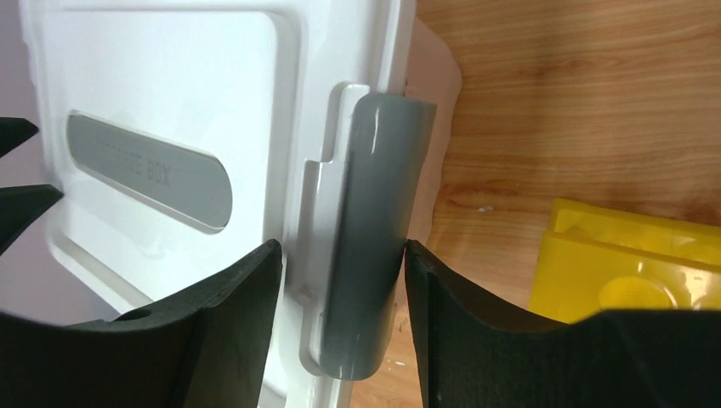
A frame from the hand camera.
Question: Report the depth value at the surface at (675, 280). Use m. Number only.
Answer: 0.127

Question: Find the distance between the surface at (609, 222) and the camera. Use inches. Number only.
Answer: 7.8

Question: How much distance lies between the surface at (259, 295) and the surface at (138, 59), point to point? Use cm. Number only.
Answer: 13.9

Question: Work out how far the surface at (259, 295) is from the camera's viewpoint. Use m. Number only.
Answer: 0.115

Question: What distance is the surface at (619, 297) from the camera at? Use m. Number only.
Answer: 0.138

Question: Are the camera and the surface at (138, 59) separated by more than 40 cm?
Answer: no

